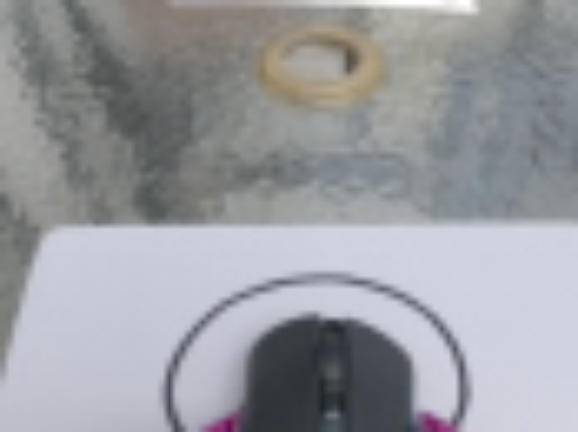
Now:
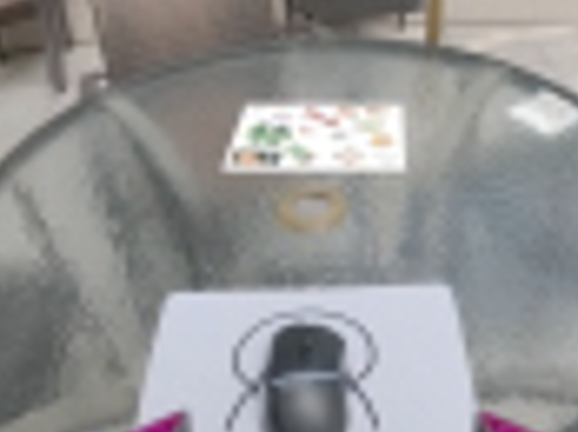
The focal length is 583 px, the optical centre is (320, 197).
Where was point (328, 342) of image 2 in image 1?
[379, 366]
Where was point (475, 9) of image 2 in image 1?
out of view
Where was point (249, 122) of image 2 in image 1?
out of view
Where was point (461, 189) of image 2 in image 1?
[568, 51]
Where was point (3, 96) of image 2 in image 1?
out of view
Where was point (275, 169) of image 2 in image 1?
out of view
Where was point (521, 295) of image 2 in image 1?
out of view
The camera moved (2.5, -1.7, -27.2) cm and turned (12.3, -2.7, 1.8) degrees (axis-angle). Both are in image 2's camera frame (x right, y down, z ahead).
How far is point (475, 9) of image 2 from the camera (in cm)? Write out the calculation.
Match in image 1: out of view, so can't triangulate
Estimated depth ≈ 293.8 cm
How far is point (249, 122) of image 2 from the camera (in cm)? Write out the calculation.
Match in image 1: out of view, so can't triangulate
Estimated depth ≈ 77.5 cm
